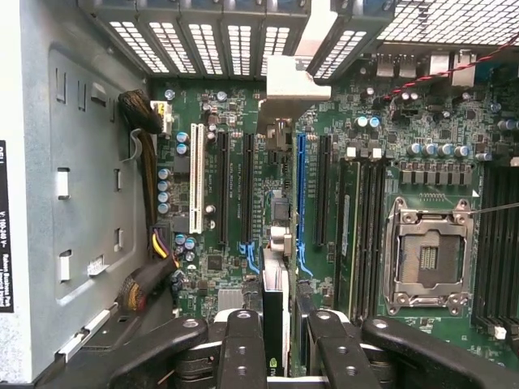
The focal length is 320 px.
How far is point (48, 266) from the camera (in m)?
0.131
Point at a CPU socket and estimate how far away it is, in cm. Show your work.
Location: (427, 241)
Opposite edges: (426, 306), (430, 209)
Size in the image = sqrt((430 - 426)**2 + (306 - 209)**2) = 97 px
Physical size ~ 8.4 cm
Depth = focal length * physical size / size in the image = 320 * 8.4 / 97 = 27.7 cm
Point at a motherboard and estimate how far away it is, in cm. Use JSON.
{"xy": [384, 180], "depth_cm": 26.1}
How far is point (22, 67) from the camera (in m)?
0.114
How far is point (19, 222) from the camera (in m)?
0.117
